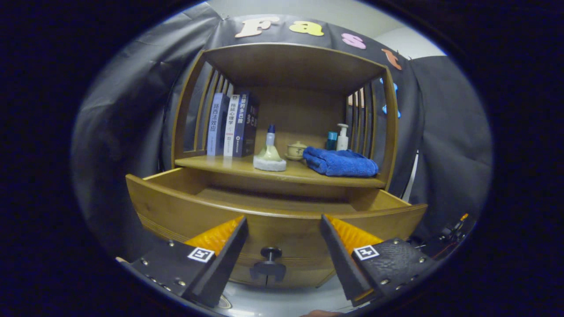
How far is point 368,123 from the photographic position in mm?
413

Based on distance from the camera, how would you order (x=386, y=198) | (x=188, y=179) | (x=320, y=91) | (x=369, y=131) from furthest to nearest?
1. (x=320, y=91)
2. (x=369, y=131)
3. (x=188, y=179)
4. (x=386, y=198)

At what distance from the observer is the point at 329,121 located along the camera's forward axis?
0.610 m

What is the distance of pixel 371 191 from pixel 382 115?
0.636 metres

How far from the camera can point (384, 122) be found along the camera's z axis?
67.2 cm

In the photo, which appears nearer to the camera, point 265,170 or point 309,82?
point 265,170

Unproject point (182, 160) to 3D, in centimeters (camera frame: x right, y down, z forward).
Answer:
(-26.2, -1.3, 30.2)

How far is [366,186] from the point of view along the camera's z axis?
29.9 centimetres

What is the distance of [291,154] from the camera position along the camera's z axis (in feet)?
1.712

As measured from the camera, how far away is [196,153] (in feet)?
1.263

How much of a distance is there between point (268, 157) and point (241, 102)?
0.279 metres

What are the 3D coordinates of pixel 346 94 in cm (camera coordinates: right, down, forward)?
(28.4, -37.4, 55.5)

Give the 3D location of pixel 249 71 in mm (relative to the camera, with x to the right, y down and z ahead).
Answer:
(-136, -406, 425)

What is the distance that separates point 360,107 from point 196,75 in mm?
568

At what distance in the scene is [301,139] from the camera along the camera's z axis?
24.58 inches

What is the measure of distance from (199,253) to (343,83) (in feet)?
2.134

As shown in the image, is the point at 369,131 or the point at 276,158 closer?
the point at 276,158

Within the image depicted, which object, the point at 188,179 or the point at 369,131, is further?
the point at 369,131

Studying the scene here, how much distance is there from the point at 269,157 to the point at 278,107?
0.390 meters

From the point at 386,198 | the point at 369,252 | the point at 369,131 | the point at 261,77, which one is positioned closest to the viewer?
the point at 369,252

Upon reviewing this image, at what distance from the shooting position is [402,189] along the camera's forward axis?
0.756 metres

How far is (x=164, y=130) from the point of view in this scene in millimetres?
494

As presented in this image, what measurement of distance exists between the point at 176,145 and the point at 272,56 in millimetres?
405
